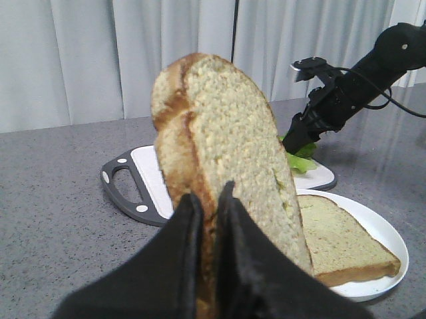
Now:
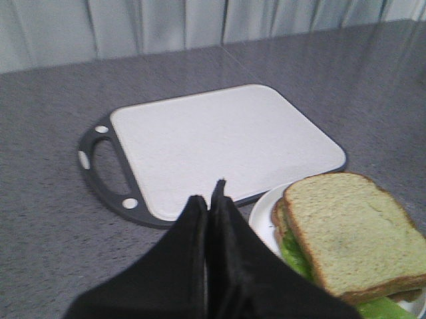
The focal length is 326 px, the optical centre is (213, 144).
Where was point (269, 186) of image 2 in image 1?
hidden
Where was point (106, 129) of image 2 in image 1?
[125, 160]
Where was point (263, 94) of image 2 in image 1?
hidden
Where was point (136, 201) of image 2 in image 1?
[147, 207]
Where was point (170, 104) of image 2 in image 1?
hidden
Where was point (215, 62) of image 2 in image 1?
hidden
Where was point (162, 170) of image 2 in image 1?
hidden
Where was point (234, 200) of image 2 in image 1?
hidden
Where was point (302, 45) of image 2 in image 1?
[301, 104]
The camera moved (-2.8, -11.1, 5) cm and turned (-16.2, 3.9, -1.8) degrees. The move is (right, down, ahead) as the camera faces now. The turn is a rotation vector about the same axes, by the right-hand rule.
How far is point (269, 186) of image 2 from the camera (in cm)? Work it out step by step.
In image 1: hidden, so can't triangulate
Depth ≈ 42.3 cm
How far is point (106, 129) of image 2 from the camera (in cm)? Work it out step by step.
In image 1: (125, 160)
Lens distortion: small
Without the rotation = (125, 160) rotated by (16.2, -3.9, 1.8) degrees = (99, 62)
Shift in y = 62 − 129 = -67 px
Pixels from centre = 62 − 144 = -82 px
Depth = (focal length × move down − pixels from centre × move ahead) ÷ shift = (326 × (-11.1) − (-82) × 5) ÷ (-67) = (-3618.6 − (-410)) ÷ (-67) = -3208.6 ÷ (-67) = 47.9 cm
